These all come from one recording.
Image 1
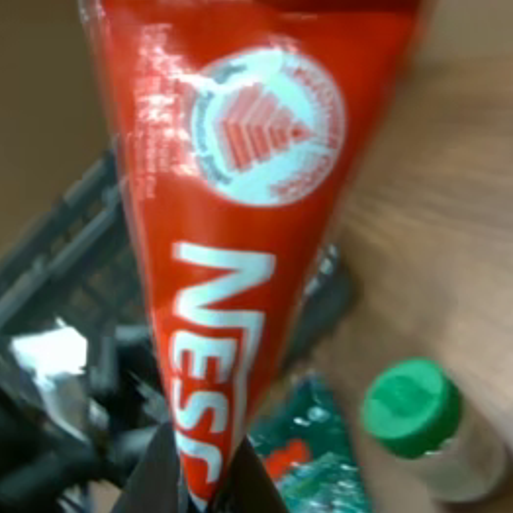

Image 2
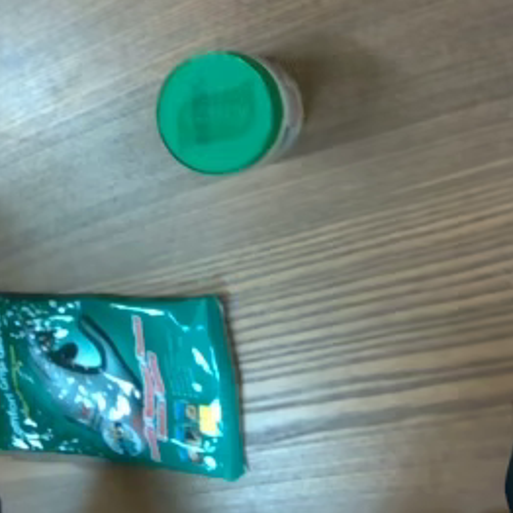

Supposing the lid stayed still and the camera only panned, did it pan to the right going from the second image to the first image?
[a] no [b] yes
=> a
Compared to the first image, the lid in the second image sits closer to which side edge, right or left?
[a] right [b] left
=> b
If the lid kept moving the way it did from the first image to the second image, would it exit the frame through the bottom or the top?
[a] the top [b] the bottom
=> a
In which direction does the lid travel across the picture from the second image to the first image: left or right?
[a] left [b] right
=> b
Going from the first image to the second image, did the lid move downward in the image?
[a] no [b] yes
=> a
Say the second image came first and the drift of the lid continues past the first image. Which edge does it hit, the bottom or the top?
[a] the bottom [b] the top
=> a
